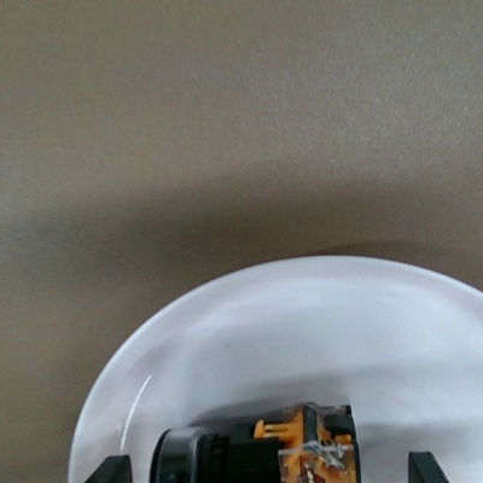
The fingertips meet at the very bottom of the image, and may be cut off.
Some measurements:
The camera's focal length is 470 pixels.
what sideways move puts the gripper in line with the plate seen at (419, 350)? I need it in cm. 5.1 centimetres to the right, roughly.
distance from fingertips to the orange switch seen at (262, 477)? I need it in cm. Something like 1.7 centimetres.
